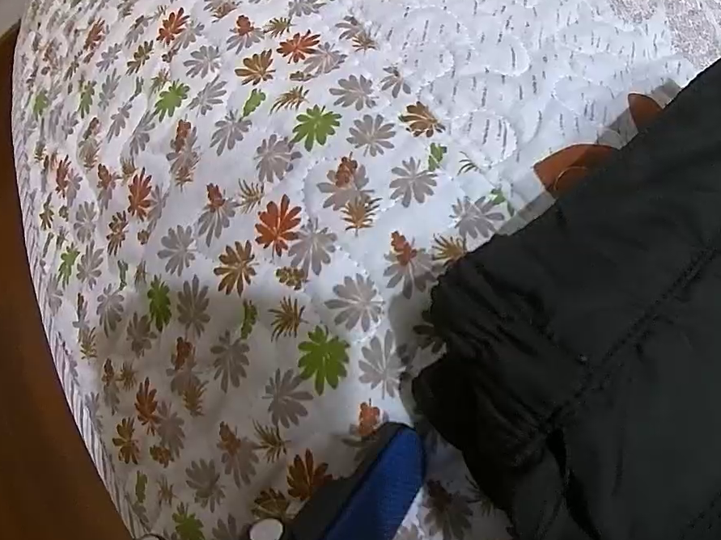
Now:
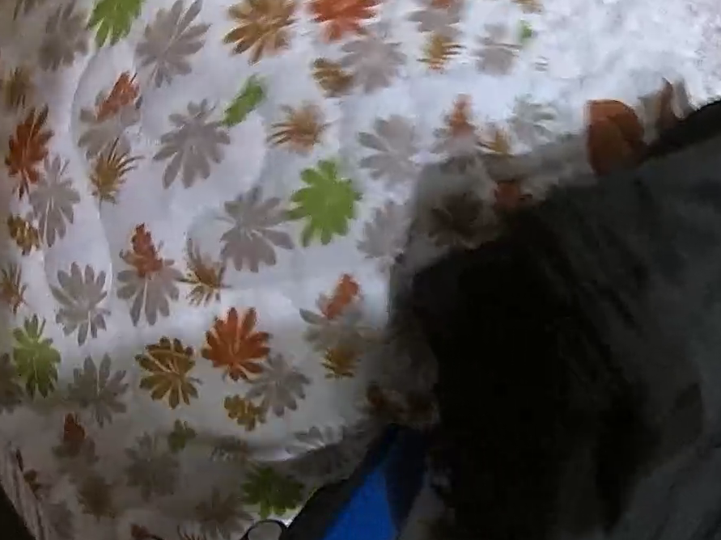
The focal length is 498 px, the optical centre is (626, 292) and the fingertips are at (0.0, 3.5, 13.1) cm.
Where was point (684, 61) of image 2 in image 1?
[659, 64]
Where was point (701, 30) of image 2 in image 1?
[666, 26]
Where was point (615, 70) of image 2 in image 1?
[556, 124]
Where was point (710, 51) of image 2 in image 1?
[691, 37]
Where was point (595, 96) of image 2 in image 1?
[540, 158]
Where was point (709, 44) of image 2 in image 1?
[686, 31]
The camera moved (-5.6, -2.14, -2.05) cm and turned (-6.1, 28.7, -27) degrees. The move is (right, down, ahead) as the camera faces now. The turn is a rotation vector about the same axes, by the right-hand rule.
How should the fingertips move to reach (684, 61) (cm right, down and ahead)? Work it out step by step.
Match in image 1: (659, 64)
Lens distortion: significant, but it mostly cancels in the depth
Without the rotation = (659, 64) rotated by (6.1, -28.7, 27) degrees = (530, -30)
Shift in x = 530 - 684 = -154 px
Pixels from centre = 530 - 626 = -96 px
Depth = (focal length × move right - pixels from centre × move ahead) / shift = (498 × (-5.6) - (-96) × (-2.05)) / (-154) = (-2788.8 - 196.8) / (-154) = -2985.6 / (-154) = 19.4 cm
Right of the camera ≈ 2.5 cm
Down from the camera ≈ -9.8 cm
From the fingertips = (right, down, depth) - fingertips = (2.5, -9.8, 19.4) - (0.0, 3.5, 13.1) = (2.5, -13.3, 6.3) cm
Is that point where the fingertips would close? no
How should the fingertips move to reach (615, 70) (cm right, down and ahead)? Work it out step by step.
Match in image 1: (556, 124)
Lens distortion: significant, but it mostly cancels in the depth
Without the rotation = (556, 124) rotated by (6.1, -28.7, 27) degrees = (386, -57)
Shift in x = 386 - 615 = -229 px
Pixels from centre = 386 - 626 = -240 px
Depth = (focal length × move right - pixels from centre × move ahead) / shift = (498 × (-5.6) - (-240) × (-2.05)) / (-229) = (-2788.8 - 492) / (-229) = -3280.8 / (-229) = 14.3 cm
Right of the camera ≈ -0.4 cm
Down from the camera ≈ -6.9 cm
From the fingertips = (right, down, depth) - fingertips = (-0.4, -6.9, 14.3) - (0.0, 3.5, 13.1) = (-0.4, -10.4, 1.2) cm
Is that point where the fingertips would close? no
